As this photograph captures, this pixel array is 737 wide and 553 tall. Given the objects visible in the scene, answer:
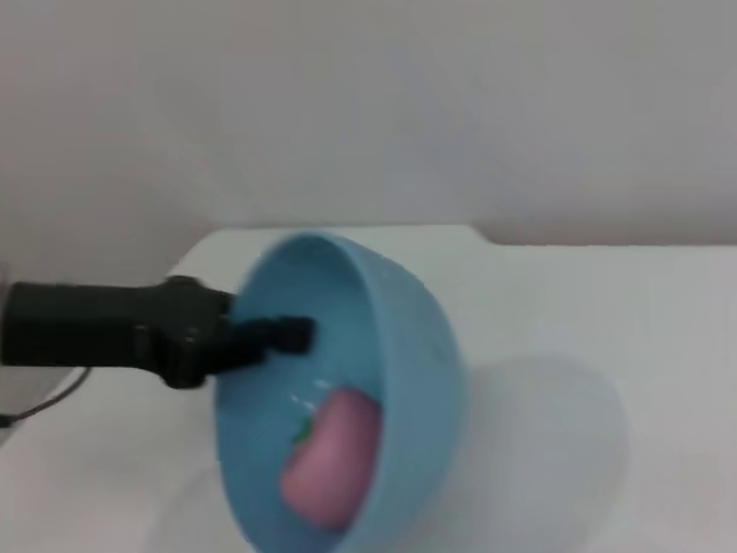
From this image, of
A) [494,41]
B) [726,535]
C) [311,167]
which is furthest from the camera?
[311,167]

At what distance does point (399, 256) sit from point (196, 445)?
21.2 cm

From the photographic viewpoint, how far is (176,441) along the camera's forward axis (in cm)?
60.1

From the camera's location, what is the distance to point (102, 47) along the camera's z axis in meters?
0.65

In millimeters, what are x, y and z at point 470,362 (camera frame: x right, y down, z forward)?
(63, 53, 478)

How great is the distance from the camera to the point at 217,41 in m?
0.57

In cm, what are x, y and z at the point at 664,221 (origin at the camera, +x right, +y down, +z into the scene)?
(18.6, -3.5, 48.4)

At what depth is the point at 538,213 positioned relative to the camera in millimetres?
539

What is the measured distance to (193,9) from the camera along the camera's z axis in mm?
557

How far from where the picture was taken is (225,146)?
67.0cm

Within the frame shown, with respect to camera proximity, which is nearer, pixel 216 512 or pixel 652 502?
pixel 652 502

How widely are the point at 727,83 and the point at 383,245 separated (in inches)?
12.40

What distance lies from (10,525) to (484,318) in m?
0.43

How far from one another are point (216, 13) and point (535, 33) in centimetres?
23.7

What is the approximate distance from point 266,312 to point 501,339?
0.479 ft

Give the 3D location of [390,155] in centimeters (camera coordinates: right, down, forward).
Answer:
(1.6, -8.9, 56.9)

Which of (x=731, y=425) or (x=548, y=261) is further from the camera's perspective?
(x=548, y=261)

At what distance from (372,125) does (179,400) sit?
28.0 cm

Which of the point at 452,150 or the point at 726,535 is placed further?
the point at 452,150

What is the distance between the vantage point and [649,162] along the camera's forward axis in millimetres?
456

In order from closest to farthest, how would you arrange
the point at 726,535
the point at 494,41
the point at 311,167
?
1. the point at 726,535
2. the point at 494,41
3. the point at 311,167

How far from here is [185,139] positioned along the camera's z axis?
0.69 m

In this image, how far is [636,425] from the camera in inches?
14.69
